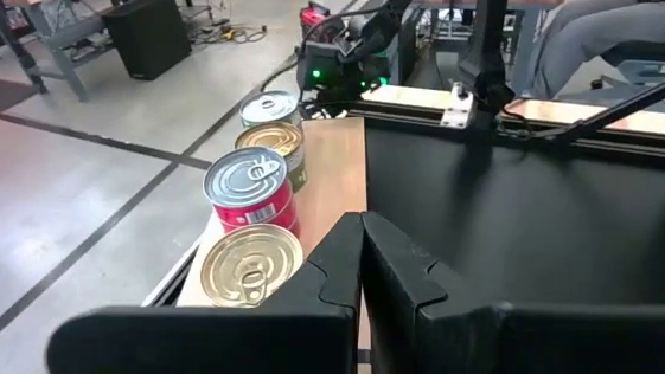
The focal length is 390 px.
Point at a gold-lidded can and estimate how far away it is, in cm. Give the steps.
Position in the image: (253, 259)
Edges: (209, 297), (287, 230)
Size in pixels = √((287 - 209)² + (297 - 230)²) = 103 px
Physical size ≈ 8.3 cm
Distance from the camera = focal length · physical size / size in pixels = 390 · 8.3 / 103 = 31.4 cm
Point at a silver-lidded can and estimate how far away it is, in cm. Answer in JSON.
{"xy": [274, 105], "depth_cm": 55.6}
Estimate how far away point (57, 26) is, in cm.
298.1
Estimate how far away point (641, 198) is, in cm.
61.3
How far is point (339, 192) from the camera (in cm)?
49.4
